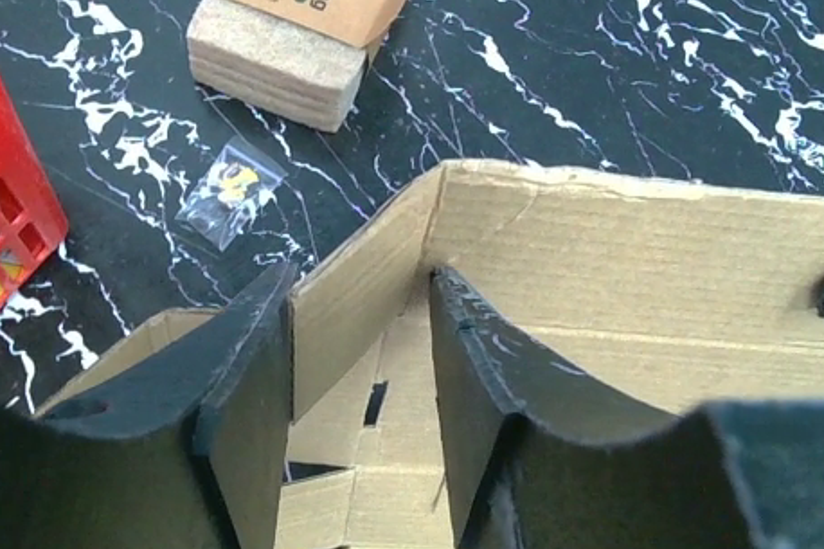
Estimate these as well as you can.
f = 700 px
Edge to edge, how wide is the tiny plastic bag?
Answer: 1.5 inches
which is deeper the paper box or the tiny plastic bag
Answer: the tiny plastic bag
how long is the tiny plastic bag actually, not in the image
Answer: 2.3 inches
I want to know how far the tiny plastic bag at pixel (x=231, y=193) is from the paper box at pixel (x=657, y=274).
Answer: 11.4 inches
